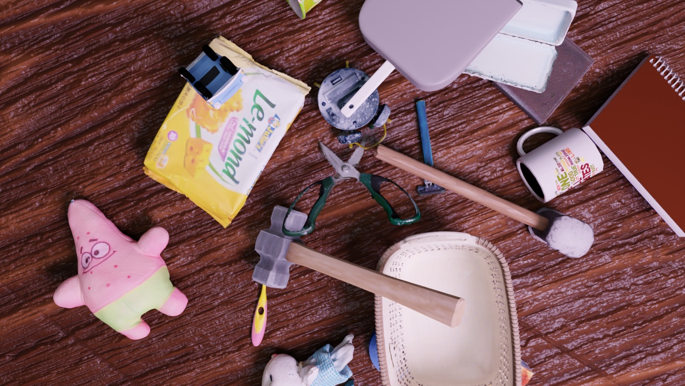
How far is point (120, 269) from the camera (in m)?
0.700
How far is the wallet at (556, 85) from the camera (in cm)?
72.0
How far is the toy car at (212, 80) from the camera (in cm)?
62.4
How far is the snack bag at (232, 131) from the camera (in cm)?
72.7
